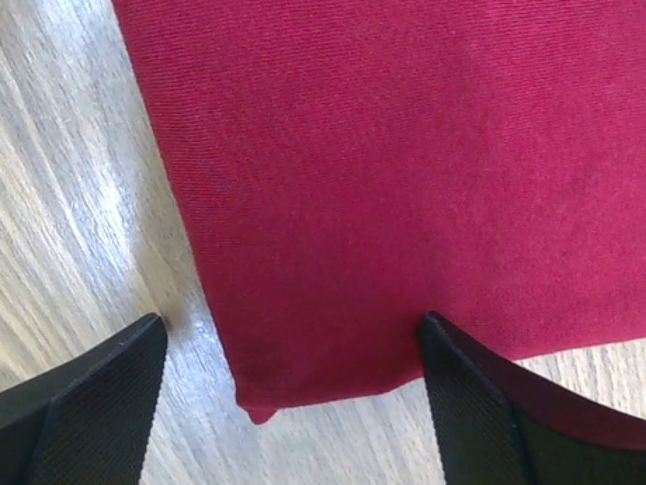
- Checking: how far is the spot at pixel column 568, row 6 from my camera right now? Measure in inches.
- 4.9in
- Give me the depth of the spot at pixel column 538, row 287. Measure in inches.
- 5.8in
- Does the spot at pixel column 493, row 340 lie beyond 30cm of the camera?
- No
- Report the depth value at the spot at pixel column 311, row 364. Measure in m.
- 0.151m
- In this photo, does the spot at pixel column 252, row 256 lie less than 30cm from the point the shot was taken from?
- Yes
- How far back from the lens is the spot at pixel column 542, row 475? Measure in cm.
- 7.1cm
